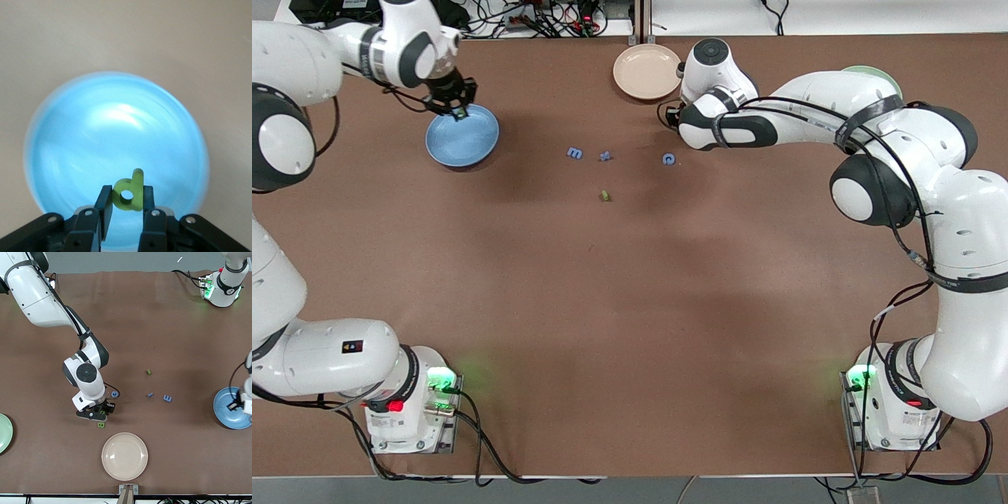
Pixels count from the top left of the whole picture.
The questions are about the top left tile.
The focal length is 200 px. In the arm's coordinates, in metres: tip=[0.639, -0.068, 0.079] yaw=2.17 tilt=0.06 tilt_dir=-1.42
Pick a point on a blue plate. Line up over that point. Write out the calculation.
Blue plate: pixel (112, 142)
Where the gripper would land: (130, 193)
Gap right in the picture ~ -0.025 m
Gap up in the picture ~ 0.040 m
Picture right, in the arm's axes = (cos(yaw), sin(yaw)) = (cos(2.17), sin(2.17)) = (-0.564, 0.826)
Picture up, in the arm's axes = (-sin(yaw), cos(yaw)) = (-0.826, -0.564)
Move = gap right * picture right + gap up * picture up = -0.025 * (-0.564, 0.826) + 0.040 * (-0.826, -0.564) = (-0.019, -0.043) m
Goal = tip + move = (0.639, -0.068) + (-0.019, -0.043) = (0.620, -0.111) m
Length of the move = sqrt((-0.019)**2 + (-0.043)**2) = 0.047 m
Already lined up (within 0.02 m)? 0.047 >= 0.02, so no
